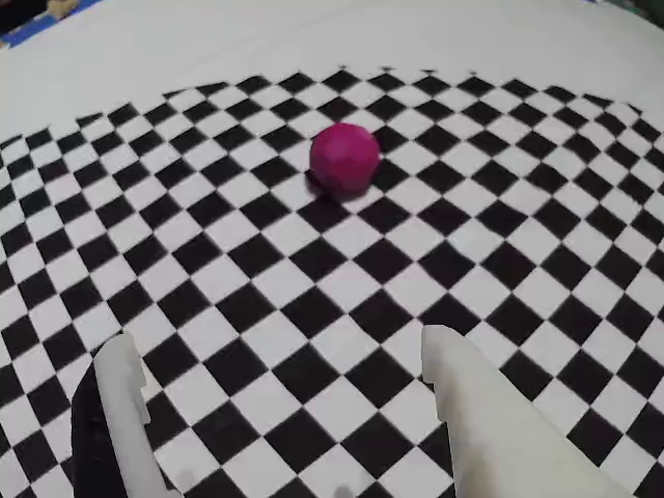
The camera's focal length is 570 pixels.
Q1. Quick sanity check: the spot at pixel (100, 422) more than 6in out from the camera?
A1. no

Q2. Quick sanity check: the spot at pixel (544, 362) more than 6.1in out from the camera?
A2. yes

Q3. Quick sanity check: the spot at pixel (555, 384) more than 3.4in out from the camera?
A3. yes

